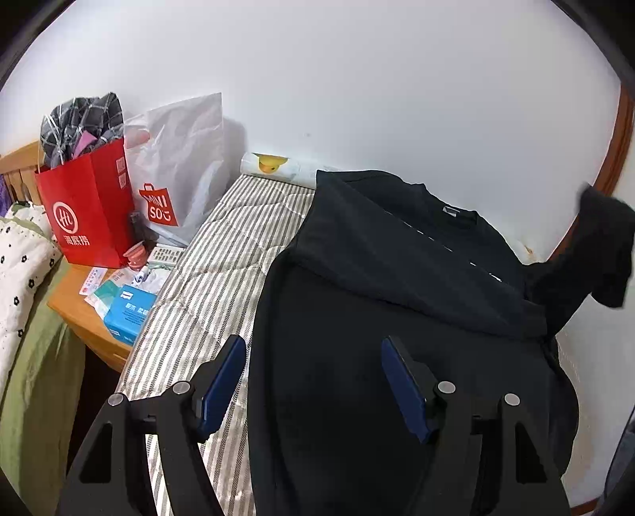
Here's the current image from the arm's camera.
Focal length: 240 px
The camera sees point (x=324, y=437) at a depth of sixteen centimetres.
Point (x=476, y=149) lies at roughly thirty-nine centimetres from the camera.
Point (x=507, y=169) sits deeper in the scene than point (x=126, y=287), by six centimetres.
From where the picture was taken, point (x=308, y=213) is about thirty-six centimetres away.
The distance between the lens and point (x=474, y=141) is thirty-eight centimetres.
